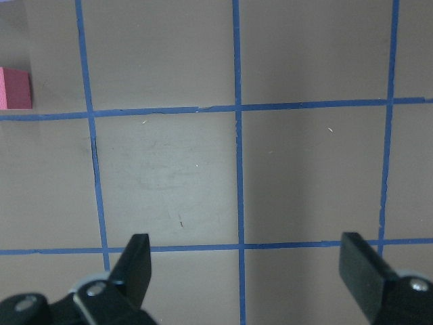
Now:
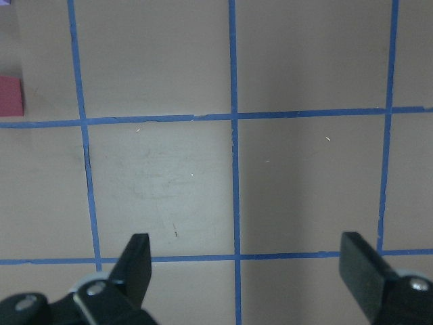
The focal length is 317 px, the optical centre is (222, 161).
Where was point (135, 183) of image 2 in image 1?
[141, 174]
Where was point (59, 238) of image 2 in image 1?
[67, 229]
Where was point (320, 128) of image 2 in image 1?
[322, 119]
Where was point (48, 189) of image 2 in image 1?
[56, 181]
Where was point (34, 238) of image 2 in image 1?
[42, 229]
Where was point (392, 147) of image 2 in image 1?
[393, 137]
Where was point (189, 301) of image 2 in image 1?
[194, 290]
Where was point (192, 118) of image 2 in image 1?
[197, 110]
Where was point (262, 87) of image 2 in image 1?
[265, 79]
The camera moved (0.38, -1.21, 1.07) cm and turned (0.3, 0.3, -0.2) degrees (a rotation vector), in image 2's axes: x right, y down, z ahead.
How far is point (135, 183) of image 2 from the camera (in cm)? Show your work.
In image 1: (141, 174)
Lens distortion: small
With the camera's turn undone = (141, 174) rotated by (-0.3, -0.3, 0.2) degrees = (139, 175)
Parallax in y = 175 - 183 = -8 px, too small to triangulate
Depth by eye ≈ 51.9 cm
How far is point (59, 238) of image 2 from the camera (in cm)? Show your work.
In image 1: (67, 229)
Lens distortion: small
With the camera's turn undone = (67, 229) rotated by (-0.3, -0.3, 0.2) degrees = (65, 230)
Parallax in y = 230 - 238 = -8 px, too small to triangulate
Depth by eye ≈ 53.9 cm
